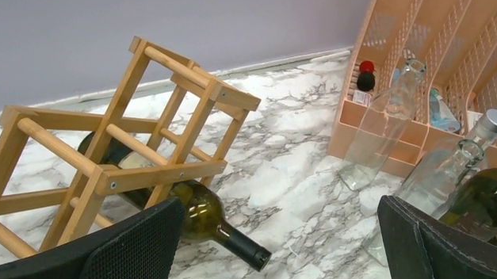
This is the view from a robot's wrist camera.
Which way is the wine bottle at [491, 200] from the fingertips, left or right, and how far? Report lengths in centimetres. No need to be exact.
That's 25 centimetres right.

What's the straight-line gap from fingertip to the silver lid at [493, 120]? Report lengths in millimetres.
roughly 392 millimetres

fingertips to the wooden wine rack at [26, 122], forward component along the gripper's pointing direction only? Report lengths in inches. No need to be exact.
6 inches ahead.

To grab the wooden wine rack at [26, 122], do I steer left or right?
Left for the wooden wine rack at [26, 122].

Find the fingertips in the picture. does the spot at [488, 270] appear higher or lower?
In the picture, the spot at [488, 270] appears lower than the fingertips.

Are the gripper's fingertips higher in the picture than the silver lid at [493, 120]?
No.

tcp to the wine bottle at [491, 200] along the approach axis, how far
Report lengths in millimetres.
Approximately 148 millimetres.

